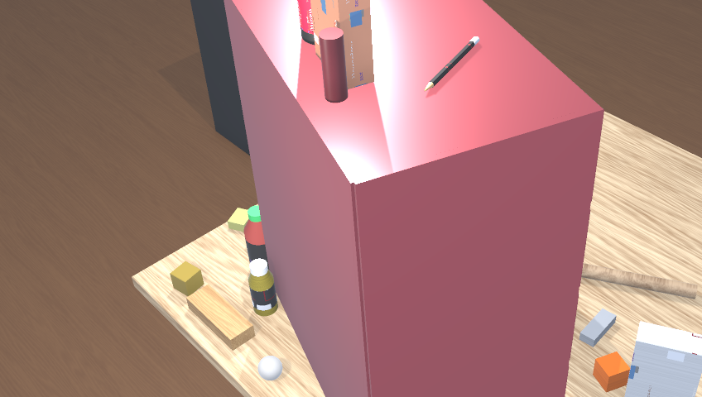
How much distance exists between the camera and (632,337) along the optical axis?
4.970ft

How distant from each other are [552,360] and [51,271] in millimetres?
1843

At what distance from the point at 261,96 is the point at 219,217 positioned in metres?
1.624

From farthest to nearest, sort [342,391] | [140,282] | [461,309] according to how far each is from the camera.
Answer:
[140,282]
[342,391]
[461,309]

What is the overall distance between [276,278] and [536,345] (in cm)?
53.9

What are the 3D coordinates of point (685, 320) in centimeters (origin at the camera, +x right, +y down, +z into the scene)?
(55.7, 20.4, 153.6)

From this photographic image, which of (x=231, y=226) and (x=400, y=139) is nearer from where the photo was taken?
(x=400, y=139)

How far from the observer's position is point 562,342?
1232 millimetres

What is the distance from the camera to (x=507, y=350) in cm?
119.4

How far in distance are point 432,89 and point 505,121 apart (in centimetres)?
10.1

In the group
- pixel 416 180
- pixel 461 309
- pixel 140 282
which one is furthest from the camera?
pixel 140 282

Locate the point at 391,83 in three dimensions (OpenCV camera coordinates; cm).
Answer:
(4.7, -13.2, 106.0)

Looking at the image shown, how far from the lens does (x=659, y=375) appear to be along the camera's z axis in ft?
4.302

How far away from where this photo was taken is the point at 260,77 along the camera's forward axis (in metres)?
1.210

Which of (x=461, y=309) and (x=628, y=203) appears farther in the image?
(x=628, y=203)

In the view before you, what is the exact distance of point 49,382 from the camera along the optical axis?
7.785 feet

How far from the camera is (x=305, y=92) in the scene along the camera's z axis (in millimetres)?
1058

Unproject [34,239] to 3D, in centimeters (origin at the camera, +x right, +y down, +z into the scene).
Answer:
(-96.4, 12.5, 280.5)

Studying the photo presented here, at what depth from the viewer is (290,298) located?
1506mm

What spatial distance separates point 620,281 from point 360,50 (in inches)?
30.92

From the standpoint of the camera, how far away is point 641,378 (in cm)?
132.7

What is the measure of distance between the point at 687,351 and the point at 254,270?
0.689 m
